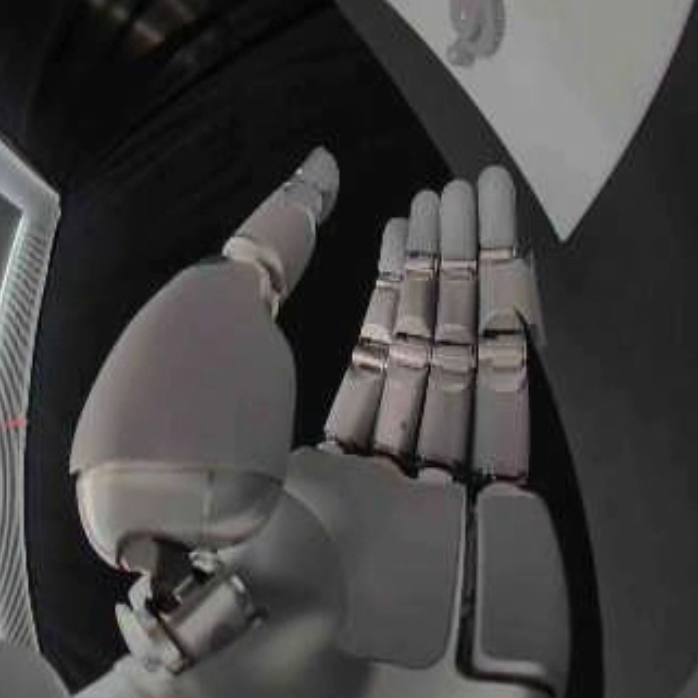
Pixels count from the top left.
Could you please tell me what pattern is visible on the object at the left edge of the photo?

It has a pattern of thin, curved light and dark lines.

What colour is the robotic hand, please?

Light grey

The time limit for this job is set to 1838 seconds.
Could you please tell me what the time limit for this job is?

The time limit for this job is 1838 seconds.

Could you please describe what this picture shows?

A jointed robotic hand with its fingers and thumb extended is seen up close against a dark background, with a pale pointed surface at the upper right and a light-edged object at the left.

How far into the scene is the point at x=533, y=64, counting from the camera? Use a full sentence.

The point at x=533, y=64 is at a depth of 5.8 inches.

